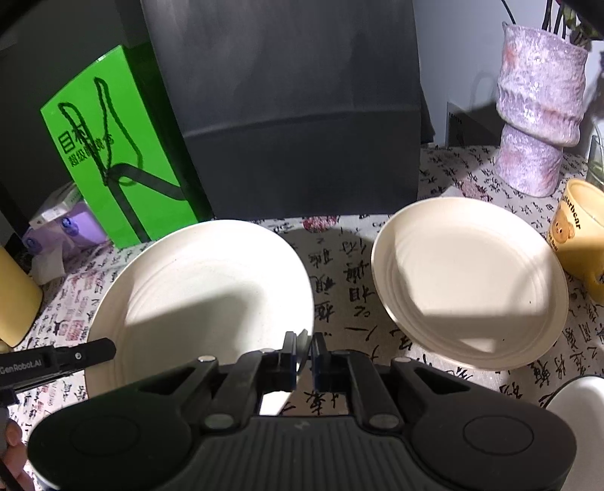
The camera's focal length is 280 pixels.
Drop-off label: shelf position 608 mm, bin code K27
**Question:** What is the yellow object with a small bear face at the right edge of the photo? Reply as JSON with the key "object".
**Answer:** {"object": "mug"}

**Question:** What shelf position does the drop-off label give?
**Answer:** The label gives a shelf position of 608 mm.

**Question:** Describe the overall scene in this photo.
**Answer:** A black gripper reaches over a table covered with a cloth printed with dark characters. Two pale round dishes sit on it, with bags standing behind them and a mottled purple and white vase at the back right. Sunlight casts strong shadows across the table.

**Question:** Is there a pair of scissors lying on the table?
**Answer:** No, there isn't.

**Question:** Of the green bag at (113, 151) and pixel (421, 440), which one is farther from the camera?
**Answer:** the green bag at (113, 151)

